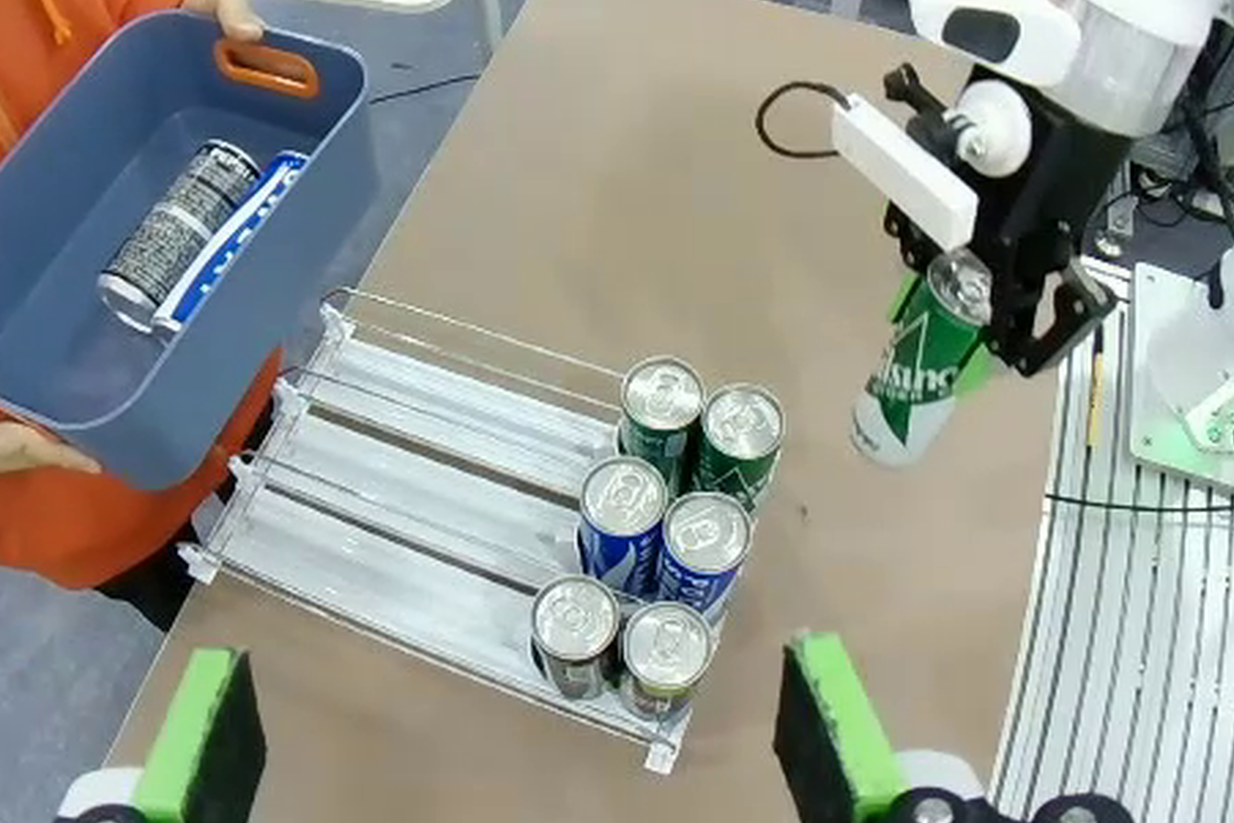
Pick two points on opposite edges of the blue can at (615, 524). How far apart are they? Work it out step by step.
Real span: about 4.8 cm
Edges: (580, 520), (662, 531)
Span in pixels = sqrt((662 - 580)^2 + (531 - 520)^2) = 83 px
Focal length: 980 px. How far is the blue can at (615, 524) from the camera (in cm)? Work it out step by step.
Depth = focal length * real span / span in pixels = 980 * 4.8 / 83 = 56.7 cm
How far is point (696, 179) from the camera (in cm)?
88.1
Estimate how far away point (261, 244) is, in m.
0.53
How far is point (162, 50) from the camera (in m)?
0.61
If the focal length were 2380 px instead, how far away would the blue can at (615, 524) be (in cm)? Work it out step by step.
Depth = focal length * real span / span in pixels = 2380 * 4.8 / 83 = 137.6 cm
